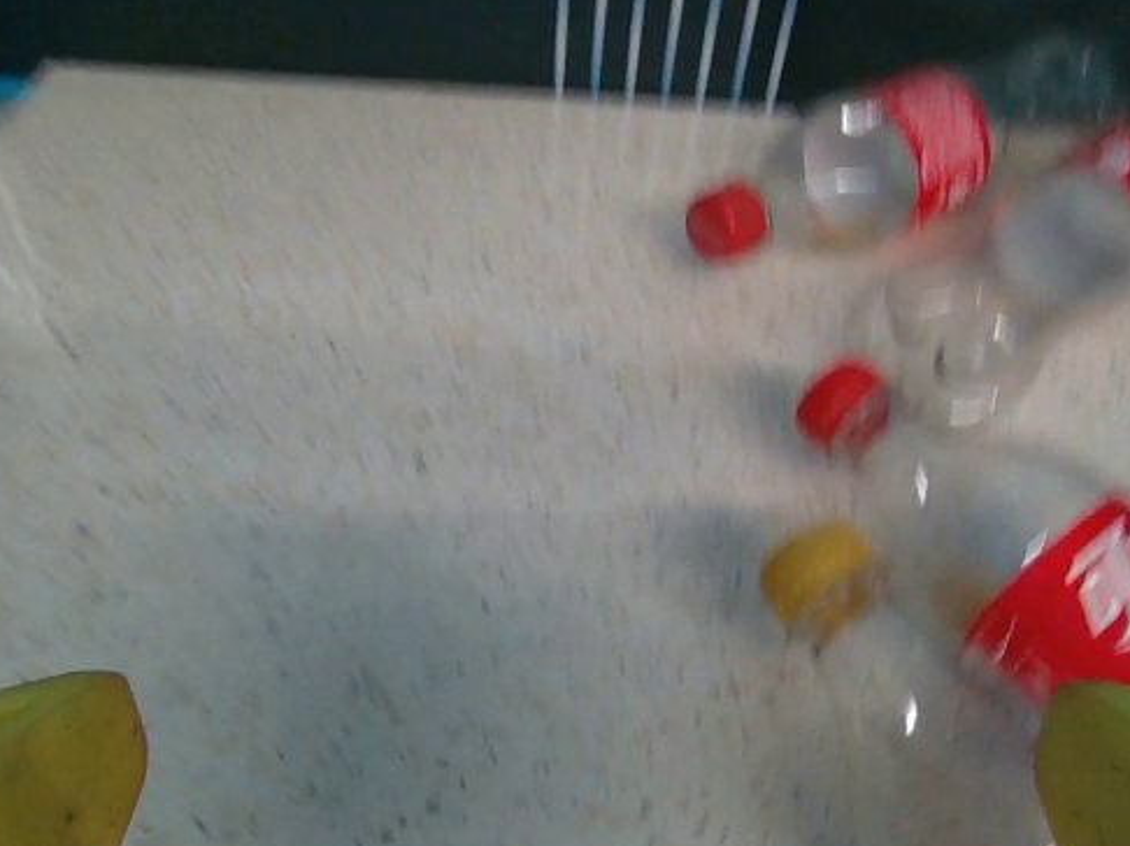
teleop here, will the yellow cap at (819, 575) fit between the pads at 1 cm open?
No
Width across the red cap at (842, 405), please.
2.9 cm
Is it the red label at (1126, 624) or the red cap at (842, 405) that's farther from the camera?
The red cap
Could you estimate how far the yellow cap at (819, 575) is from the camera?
22.7 cm
